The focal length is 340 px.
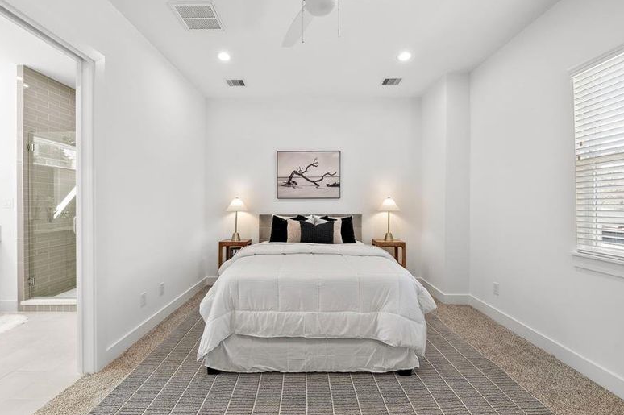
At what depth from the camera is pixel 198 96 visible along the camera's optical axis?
14.6ft

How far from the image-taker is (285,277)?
8.02 ft

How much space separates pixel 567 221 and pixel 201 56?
11.5 ft

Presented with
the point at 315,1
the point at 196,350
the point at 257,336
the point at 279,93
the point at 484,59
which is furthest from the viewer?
the point at 279,93

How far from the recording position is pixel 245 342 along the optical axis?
235cm

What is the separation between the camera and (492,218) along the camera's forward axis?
3.49 m

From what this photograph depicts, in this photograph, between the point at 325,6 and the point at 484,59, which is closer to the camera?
the point at 325,6

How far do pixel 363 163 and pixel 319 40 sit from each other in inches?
80.5

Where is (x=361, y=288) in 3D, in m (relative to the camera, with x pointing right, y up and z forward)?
(0.35, -0.57, 2.42)

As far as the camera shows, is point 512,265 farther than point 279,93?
No

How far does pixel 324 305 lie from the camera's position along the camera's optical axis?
2.39 metres

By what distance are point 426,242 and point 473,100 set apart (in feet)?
6.05

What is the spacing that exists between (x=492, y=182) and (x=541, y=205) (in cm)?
73

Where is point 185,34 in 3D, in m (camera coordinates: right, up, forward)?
(-1.11, 1.53, 2.96)

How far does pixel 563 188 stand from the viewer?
256 centimetres

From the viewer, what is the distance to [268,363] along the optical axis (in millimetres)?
2352

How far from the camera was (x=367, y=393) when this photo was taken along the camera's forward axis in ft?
6.95

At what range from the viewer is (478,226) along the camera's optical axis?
376 centimetres

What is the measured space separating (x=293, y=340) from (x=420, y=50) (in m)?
2.91

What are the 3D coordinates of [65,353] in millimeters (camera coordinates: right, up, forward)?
(-1920, -1136, 2650)

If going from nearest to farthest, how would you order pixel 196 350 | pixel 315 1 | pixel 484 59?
pixel 315 1 < pixel 196 350 < pixel 484 59

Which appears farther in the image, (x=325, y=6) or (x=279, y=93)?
(x=279, y=93)

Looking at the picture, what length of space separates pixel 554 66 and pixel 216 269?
4357 mm
